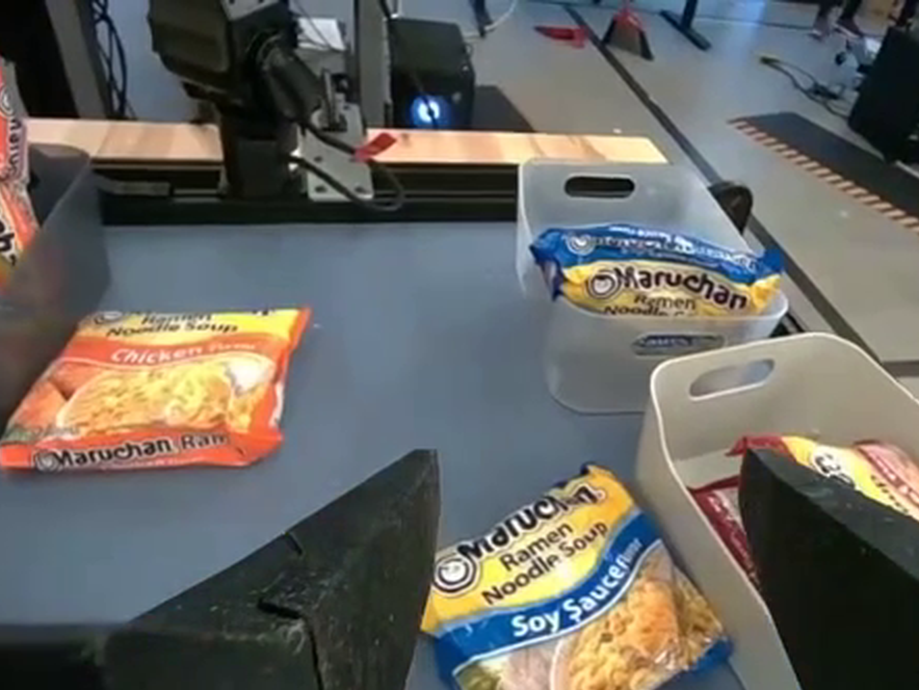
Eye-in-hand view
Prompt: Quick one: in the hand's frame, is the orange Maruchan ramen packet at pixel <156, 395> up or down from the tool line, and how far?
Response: 7.5 cm down

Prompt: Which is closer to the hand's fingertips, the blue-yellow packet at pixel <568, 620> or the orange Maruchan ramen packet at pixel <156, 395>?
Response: the blue-yellow packet

